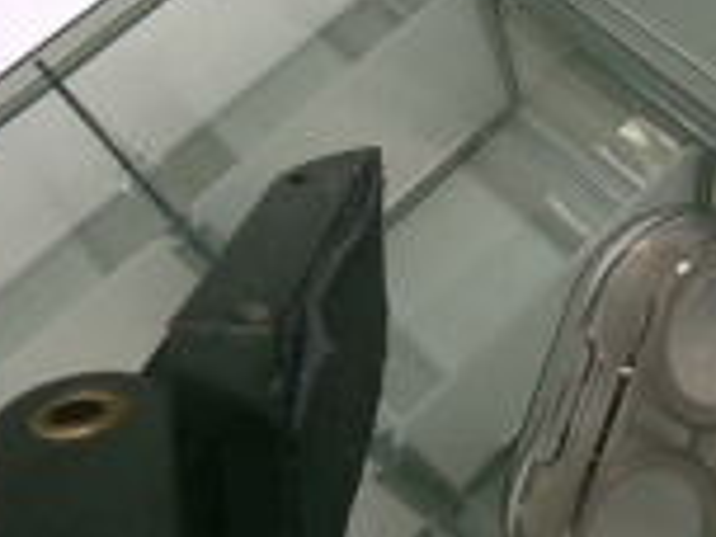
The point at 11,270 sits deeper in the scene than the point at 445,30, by 46 millimeters.
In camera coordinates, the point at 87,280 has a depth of 214 millimeters.
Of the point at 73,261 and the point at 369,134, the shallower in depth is the point at 369,134.
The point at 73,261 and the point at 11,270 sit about 11 millimeters from each other.
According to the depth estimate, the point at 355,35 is 220 millimeters from the camera.
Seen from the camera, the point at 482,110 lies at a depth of 196 millimeters.
